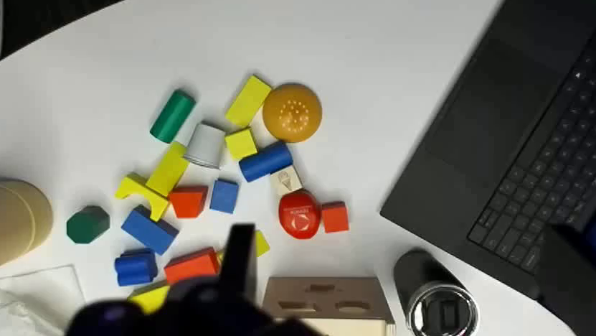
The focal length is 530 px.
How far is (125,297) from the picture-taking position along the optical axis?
0.67m

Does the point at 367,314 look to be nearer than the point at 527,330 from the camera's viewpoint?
Yes

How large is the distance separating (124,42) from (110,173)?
16.1cm

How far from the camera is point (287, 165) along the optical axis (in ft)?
2.11

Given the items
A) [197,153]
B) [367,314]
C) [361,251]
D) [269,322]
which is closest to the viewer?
[269,322]

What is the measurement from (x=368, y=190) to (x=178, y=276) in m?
0.26

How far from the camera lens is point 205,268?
25.76 inches

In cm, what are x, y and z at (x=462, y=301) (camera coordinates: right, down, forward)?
(17.2, 14.0, 54.4)

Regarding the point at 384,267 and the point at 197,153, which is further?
the point at 384,267

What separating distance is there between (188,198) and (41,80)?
0.23 meters

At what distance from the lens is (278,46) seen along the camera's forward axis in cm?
63.6

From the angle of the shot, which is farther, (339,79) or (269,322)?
(339,79)

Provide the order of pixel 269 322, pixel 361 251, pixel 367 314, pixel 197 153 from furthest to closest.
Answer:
pixel 361 251 → pixel 197 153 → pixel 367 314 → pixel 269 322

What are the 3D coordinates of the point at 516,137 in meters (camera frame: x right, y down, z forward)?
(0.270, -0.037, 0.650)

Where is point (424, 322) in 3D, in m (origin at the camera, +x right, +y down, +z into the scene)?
(0.132, 0.162, 0.547)

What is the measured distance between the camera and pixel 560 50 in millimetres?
634

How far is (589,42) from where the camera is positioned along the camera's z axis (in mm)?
632

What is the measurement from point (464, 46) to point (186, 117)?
13.54 inches

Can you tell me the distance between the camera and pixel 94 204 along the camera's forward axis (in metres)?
0.66

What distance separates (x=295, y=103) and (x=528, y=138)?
0.954ft

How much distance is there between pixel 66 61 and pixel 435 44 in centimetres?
44.2

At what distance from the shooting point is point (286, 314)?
0.56m

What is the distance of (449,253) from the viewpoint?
26.52 inches
